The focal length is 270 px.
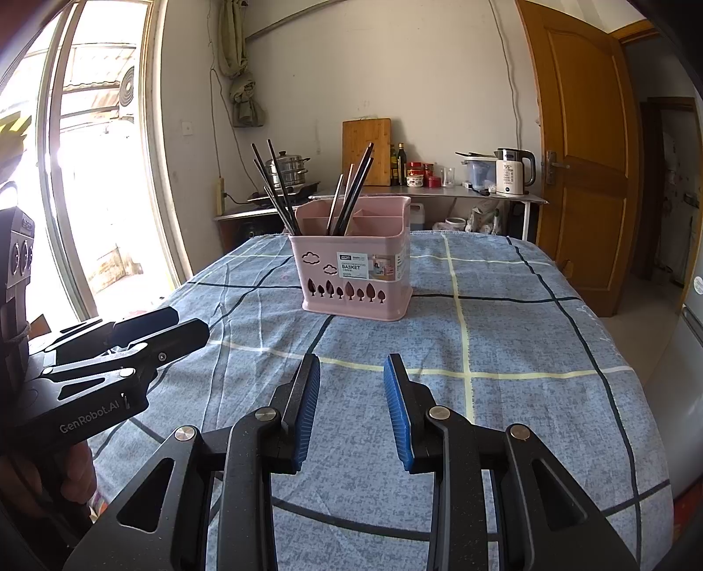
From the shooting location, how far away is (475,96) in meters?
1.190

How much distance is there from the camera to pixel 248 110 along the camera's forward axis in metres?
1.459

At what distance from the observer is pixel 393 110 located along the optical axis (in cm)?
138.1

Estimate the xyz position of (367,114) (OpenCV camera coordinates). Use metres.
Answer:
(0.114, -1.141, 1.433)

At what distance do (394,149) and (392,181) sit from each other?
0.206 meters

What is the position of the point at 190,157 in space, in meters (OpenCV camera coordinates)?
(-0.909, -0.787, 1.198)

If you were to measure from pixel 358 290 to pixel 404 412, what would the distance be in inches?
10.51

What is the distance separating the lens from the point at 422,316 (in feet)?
1.110

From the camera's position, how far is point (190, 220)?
130.8 cm

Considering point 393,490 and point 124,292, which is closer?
point 393,490

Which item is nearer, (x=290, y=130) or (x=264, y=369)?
(x=264, y=369)

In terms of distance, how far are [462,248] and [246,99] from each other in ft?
5.911

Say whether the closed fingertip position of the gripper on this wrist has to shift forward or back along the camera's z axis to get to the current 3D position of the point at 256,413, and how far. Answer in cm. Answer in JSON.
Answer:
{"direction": "back", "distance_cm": 5.2}

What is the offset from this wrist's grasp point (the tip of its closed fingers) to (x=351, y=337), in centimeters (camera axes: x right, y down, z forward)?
(0.1, 1.4, 18.7)

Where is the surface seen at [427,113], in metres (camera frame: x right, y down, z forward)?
(0.477, -1.111, 1.340)

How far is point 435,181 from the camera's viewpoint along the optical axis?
4.701ft

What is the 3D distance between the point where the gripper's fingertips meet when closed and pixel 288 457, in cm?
6.8

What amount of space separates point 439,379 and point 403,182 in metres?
1.527

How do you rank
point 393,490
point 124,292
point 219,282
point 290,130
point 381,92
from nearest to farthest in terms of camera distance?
point 393,490 → point 219,282 → point 381,92 → point 290,130 → point 124,292

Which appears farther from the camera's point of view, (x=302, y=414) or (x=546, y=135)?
(x=546, y=135)

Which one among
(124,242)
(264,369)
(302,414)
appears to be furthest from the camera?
(124,242)

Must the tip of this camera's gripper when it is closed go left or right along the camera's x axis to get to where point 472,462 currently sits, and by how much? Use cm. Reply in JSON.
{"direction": "right", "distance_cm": 3.1}

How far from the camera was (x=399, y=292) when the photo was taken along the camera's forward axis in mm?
334

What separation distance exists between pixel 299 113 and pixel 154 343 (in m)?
1.895

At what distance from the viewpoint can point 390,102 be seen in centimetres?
136.2

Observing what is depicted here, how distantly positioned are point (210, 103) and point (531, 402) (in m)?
1.941

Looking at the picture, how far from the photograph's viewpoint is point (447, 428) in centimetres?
7.0
